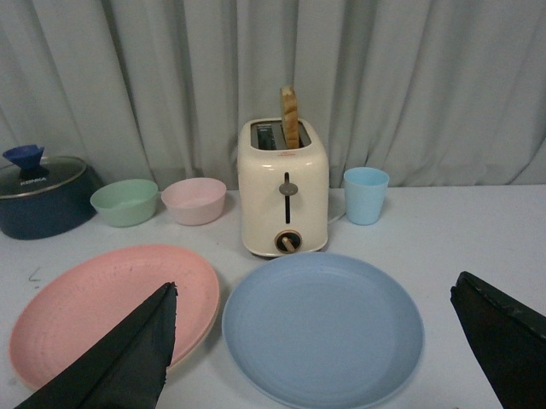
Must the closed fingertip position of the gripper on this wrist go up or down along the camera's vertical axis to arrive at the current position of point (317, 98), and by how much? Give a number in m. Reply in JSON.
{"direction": "up", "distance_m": 0.215}

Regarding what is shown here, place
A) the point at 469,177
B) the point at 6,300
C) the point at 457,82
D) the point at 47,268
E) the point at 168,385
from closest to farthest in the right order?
the point at 168,385 < the point at 6,300 < the point at 47,268 < the point at 457,82 < the point at 469,177

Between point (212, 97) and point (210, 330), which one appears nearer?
point (210, 330)

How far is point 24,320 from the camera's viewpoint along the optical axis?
0.389 m

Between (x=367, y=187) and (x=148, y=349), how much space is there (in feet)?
1.684

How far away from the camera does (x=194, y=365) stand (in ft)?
1.220

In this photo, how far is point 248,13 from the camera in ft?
1.703

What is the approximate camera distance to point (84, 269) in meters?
0.471

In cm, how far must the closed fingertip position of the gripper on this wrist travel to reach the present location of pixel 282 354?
30.7

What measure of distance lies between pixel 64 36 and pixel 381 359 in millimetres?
654

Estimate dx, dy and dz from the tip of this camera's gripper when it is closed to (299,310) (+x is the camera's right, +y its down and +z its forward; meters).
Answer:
(0.026, 0.106, 0.328)

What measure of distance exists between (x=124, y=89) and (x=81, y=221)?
10.07 inches

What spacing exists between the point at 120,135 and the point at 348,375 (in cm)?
56.7

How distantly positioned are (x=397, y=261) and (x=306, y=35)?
15.06 inches

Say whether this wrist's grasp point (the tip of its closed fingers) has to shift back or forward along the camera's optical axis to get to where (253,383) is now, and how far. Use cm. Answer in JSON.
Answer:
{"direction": "forward", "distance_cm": 22.4}

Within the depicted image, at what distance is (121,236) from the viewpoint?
1.960 feet

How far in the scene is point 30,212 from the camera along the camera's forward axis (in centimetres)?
56.8

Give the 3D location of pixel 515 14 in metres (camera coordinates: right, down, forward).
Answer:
(0.382, -0.307, 0.531)

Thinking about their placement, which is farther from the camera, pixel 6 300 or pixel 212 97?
pixel 212 97

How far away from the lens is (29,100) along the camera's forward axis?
24.27 inches

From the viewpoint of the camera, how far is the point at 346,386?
0.339 meters

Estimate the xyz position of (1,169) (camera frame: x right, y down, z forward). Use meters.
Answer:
(-0.496, -0.071, 0.614)

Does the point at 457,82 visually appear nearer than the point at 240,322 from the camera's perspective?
No

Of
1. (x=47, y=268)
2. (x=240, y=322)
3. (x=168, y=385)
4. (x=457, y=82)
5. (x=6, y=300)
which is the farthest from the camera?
(x=457, y=82)

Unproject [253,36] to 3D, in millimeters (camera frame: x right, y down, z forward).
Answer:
(-32, -279, 546)

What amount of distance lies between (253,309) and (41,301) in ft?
0.866

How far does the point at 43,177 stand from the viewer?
59.5cm
